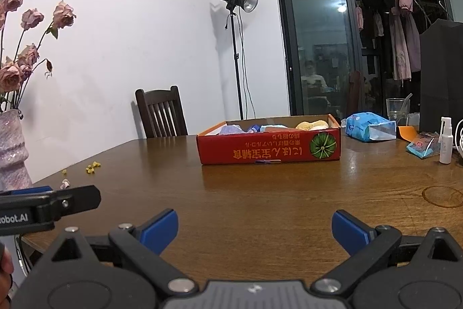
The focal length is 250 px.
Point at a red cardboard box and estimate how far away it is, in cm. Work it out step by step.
Location: (298, 145)
Edge pixels: (197, 142), (340, 137)
Size in pixels = sqrt((340 - 197)^2 + (142 - 137)^2) = 143 px
True size ≈ 31.7 cm
Depth = focal length * true size / size in pixels = 250 * 31.7 / 143 = 55.4 cm
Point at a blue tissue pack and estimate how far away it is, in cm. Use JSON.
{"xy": [364, 126], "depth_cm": 64.4}
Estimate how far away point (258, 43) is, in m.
2.004
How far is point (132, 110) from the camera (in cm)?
109.1
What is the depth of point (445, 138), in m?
0.401
